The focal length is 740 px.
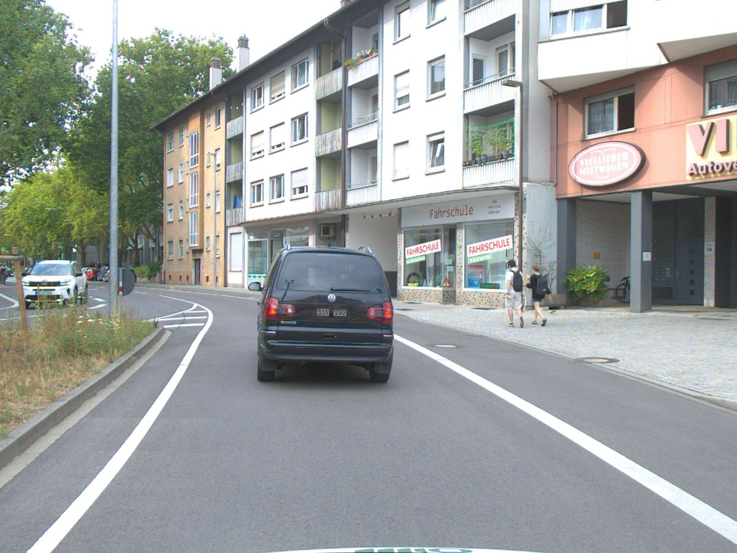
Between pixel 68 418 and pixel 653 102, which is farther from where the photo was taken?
pixel 653 102

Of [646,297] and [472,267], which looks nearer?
[646,297]

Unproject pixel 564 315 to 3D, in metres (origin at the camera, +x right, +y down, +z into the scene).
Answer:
(5.67, 1.09, 21.40)

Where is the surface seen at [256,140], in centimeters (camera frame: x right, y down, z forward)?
(-691, -802, 4600)

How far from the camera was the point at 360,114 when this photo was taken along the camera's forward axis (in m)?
35.7

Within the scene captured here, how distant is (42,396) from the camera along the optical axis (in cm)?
704

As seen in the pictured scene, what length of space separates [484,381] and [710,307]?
16.1 meters

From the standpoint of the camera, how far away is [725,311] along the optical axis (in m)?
21.1

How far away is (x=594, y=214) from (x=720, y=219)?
406cm

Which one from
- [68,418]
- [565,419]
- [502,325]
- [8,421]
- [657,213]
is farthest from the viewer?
[657,213]

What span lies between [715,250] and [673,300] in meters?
2.50

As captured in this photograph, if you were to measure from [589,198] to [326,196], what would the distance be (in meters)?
15.0

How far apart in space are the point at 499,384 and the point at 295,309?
3.13 metres

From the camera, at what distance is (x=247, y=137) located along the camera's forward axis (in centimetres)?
4703

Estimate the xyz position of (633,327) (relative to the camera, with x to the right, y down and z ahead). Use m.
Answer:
(6.46, 1.18, 18.06)

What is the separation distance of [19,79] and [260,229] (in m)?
35.1

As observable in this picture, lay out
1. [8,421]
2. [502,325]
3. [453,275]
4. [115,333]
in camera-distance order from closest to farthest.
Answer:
[8,421] < [115,333] < [502,325] < [453,275]

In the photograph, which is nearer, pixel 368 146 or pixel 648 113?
pixel 648 113

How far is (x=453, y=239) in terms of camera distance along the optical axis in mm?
29685

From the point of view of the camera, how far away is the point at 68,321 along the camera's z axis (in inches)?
499

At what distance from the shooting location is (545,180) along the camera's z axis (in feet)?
82.5

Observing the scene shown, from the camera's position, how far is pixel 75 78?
11.2 m

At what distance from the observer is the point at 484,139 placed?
28031 millimetres
